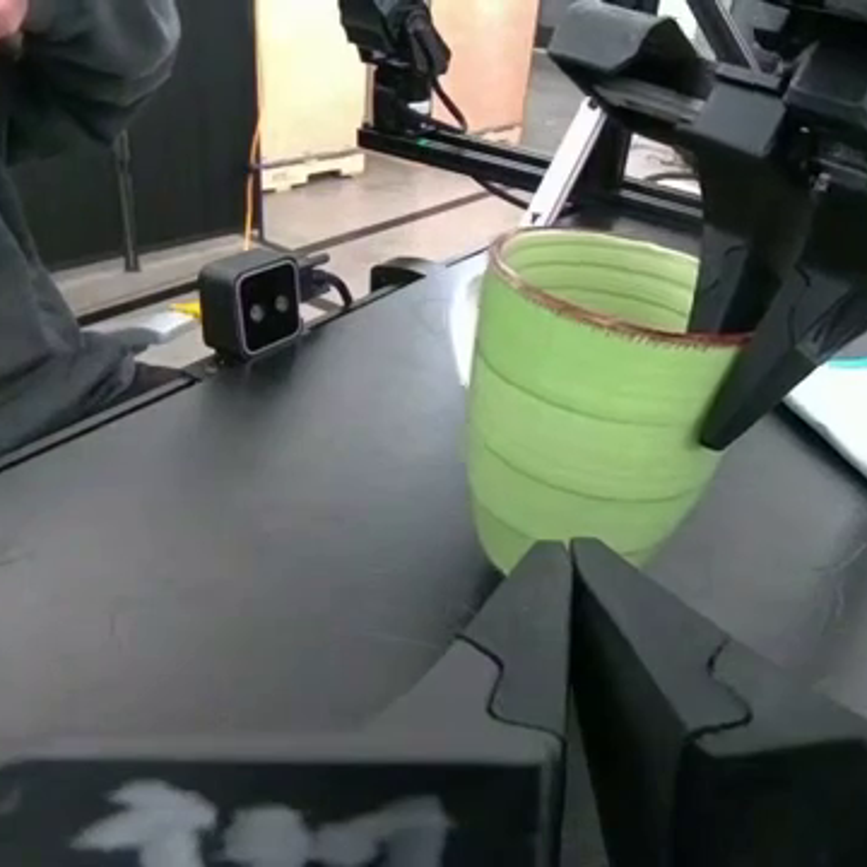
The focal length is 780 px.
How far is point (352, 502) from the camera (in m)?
0.33
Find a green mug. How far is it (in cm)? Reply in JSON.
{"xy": [593, 386], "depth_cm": 22.1}
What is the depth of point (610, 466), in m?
0.23
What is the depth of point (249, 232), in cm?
283.7
